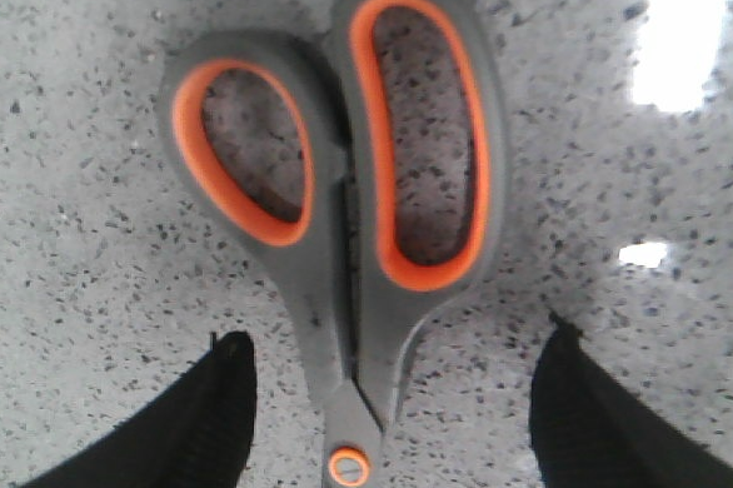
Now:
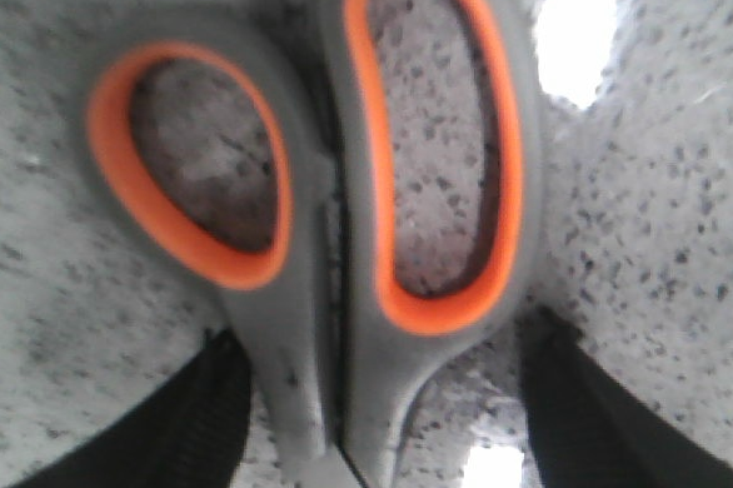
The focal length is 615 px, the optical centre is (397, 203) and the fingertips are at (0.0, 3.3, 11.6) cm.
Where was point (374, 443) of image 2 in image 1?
[380, 379]
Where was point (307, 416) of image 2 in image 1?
[328, 351]
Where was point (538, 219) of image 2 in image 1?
[506, 200]
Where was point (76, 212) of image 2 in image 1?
[164, 184]
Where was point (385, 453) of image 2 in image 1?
[390, 389]
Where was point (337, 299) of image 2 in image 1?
[354, 262]
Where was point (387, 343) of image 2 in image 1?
[387, 296]
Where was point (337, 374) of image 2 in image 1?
[353, 322]
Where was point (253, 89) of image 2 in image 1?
[286, 93]
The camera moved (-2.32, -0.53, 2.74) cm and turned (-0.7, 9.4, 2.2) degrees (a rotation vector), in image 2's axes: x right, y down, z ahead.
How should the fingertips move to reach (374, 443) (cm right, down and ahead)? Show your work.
Match in image 1: (380, 379)
Lens distortion: small
With the camera's turn undone = (380, 379) rotated by (0.7, -9.4, -2.2) degrees = (285, 376)
Disparity in x = 285 − 374 = -89 px
Pixels from centre = 285 − 397 = -112 px
Depth = (focal length × move right − pixels from centre × move ahead) / disparity = (615 × (-2.32) − (-112) × 2.74) / (-89) = (-1426.8 − (-306.88)) / (-89) = -1119.92 / (-89) = 12.6 cm
Right of the camera = (x − centre x) × depth / focal length = (374 − 397) × 12.6 / 615 = -0.5 cm
Down from the camera = (y − centre y) × depth / focal length = (443 − 203) × 12.6 / 615 = 4.9 cm
Offset = (right, down, depth) − fingertips = (-0.5, 4.9, 12.6) − (0.0, 3.3, 11.6) = (-0.5, 1.6, 1.0) cm
Would the fingertips close on that exact spot? no
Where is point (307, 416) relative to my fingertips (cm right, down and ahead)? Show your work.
Match in image 1: (328, 351)
Lens distortion: small
With the camera's turn undone = (328, 351) rotated by (0.7, -9.4, -2.2) degrees = (229, 352)
Disparity in x = 229 − 307 = -78 px
Pixels from centre = 229 − 397 = -168 px
Depth = (focal length × move right − pixels from centre × move ahead) / disparity = (615 × (-2.32) − (-168) × 2.74) / (-78) = (-1426.8 − (-460.32)) / (-78) = -966.48 / (-78) = 12.4 cm
Right of the camera = (x − centre x) × depth / focal length = (307 − 397) × 12.4 / 615 = -1.8 cm
Down from the camera = (y − centre y) × depth / focal length = (416 − 203) × 12.4 / 615 = 4.3 cm
Offset = (right, down, depth) − fingertips = (-1.8, 4.3, 12.4) − (0.0, 3.3, 11.6) = (-1.8, 1.0, 0.8) cm
Would the fingertips close on that exact spot? maybe
